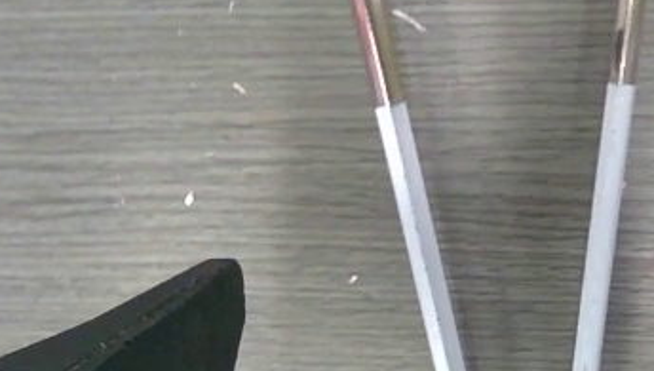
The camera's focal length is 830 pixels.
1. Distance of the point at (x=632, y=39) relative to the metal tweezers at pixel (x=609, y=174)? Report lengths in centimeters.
approx. 3.5cm
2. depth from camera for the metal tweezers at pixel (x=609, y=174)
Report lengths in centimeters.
approx. 20.5cm
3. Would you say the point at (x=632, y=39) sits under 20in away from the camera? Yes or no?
yes
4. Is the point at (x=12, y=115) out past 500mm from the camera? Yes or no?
no
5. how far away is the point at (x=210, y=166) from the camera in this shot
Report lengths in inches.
approx. 9.1in
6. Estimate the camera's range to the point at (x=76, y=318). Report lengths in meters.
approx. 0.247m
